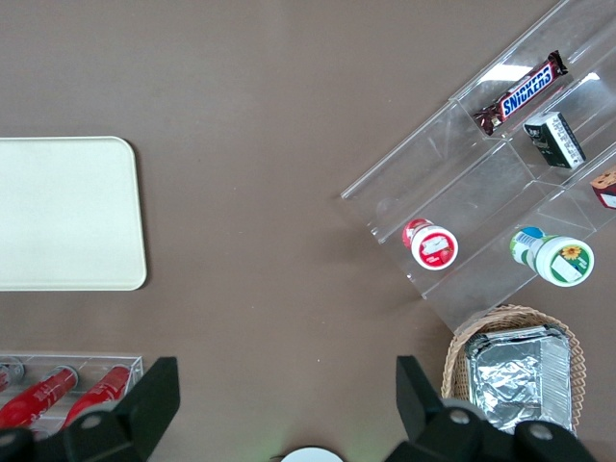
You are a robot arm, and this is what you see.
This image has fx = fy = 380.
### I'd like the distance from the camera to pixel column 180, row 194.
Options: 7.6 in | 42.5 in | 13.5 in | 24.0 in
24.0 in

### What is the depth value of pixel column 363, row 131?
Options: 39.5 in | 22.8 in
22.8 in

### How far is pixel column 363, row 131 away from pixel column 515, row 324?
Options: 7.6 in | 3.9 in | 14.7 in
14.7 in

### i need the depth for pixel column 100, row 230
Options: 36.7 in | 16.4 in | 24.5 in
24.5 in

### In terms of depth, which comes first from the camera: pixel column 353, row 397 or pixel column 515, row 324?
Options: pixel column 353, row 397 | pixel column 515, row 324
pixel column 515, row 324

